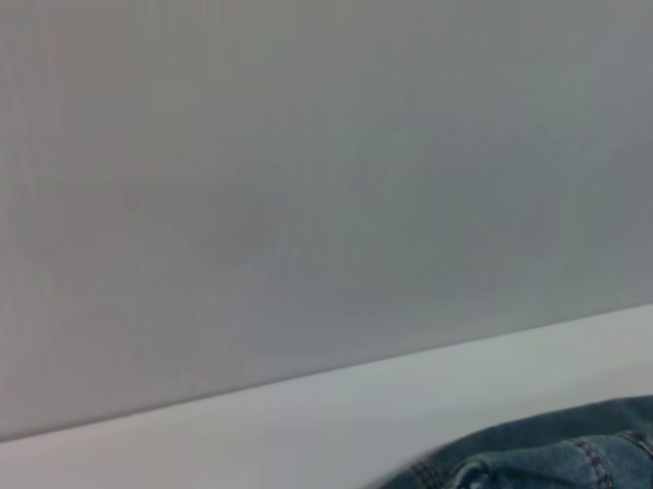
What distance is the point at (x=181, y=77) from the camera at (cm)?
24.1 centimeters.
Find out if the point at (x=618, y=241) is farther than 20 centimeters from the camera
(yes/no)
Yes.
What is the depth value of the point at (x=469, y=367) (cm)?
38.4 centimeters.
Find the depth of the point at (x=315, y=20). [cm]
24.5 centimeters.
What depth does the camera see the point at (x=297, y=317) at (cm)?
33.6 centimeters.
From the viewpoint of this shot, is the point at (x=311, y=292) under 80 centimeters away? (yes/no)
Yes.
